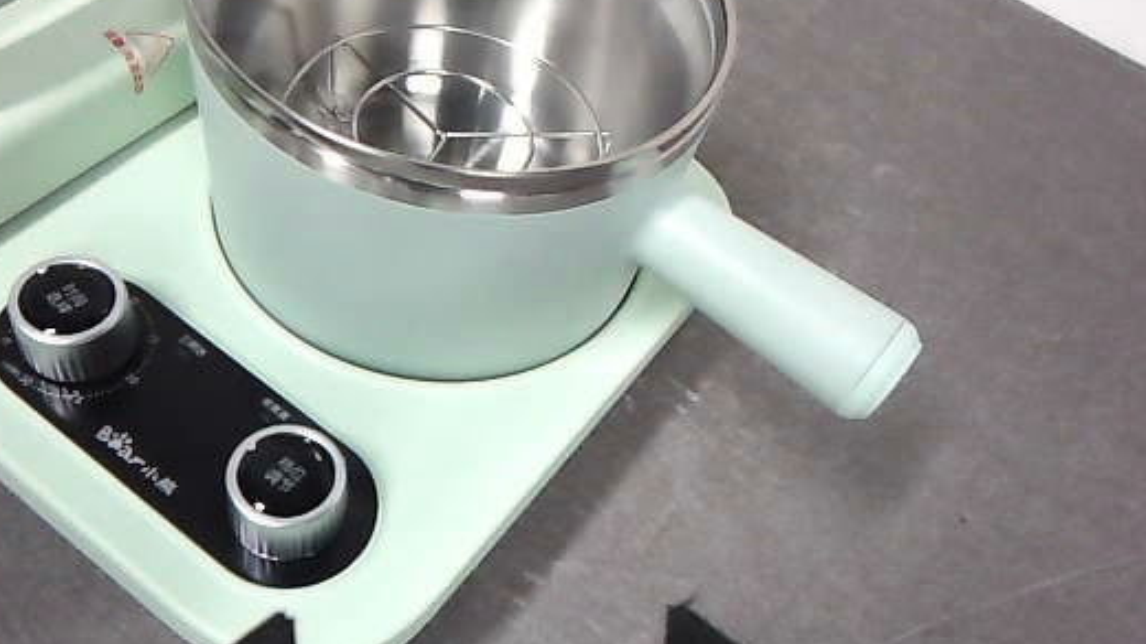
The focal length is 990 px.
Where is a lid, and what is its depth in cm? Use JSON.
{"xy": [461, 45], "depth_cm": 34.6}
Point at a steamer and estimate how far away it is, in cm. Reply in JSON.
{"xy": [441, 254], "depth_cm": 26.5}
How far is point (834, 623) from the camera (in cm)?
35.6
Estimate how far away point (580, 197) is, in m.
0.26
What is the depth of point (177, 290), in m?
0.32
